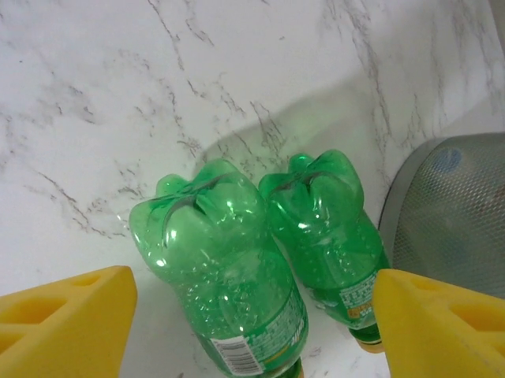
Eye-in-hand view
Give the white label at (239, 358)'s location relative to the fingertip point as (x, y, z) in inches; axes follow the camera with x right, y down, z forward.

[-0.3, 2.1, 2.1]

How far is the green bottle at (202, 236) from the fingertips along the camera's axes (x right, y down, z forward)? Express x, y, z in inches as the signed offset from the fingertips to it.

[-0.8, -0.4, 1.1]

